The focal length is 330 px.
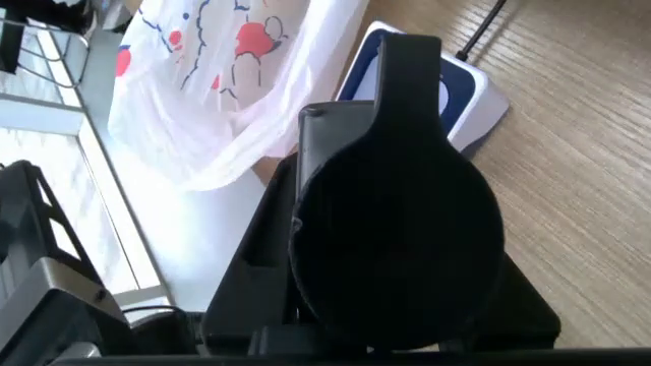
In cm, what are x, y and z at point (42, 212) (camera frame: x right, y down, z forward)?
(-37.5, 4.5, 43.5)

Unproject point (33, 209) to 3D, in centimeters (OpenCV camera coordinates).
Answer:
(-38.4, 4.0, 43.1)

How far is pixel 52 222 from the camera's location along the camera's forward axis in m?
0.446

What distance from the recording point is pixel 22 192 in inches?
17.40

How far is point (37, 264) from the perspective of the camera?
387mm

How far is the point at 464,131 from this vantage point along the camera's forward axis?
0.203m

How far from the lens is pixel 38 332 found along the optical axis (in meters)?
0.377

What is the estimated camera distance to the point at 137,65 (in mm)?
253

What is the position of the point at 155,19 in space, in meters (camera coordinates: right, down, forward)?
(-0.129, -0.121, 0.250)

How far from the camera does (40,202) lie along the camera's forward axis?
0.444m

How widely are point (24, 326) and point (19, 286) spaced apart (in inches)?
1.92

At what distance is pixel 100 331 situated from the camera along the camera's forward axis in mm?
365

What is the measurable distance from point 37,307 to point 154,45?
0.333 meters

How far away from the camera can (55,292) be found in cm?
36.8
